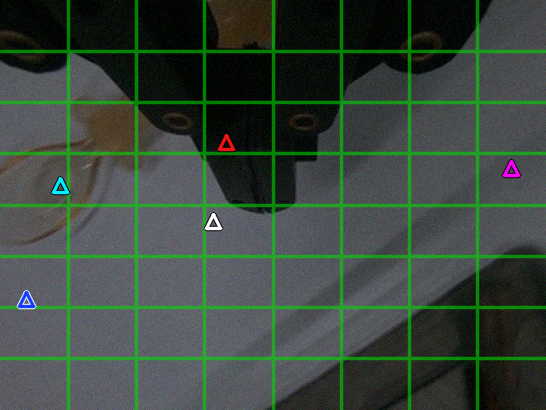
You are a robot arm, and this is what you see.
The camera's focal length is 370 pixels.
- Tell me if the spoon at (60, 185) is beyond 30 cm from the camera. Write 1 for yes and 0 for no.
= 0
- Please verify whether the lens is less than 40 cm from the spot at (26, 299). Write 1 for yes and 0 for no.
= 1
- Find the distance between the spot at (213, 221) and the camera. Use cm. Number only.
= 14.2
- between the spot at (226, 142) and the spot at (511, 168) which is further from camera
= spot at (511, 168)
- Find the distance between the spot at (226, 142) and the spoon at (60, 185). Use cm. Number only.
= 9.6
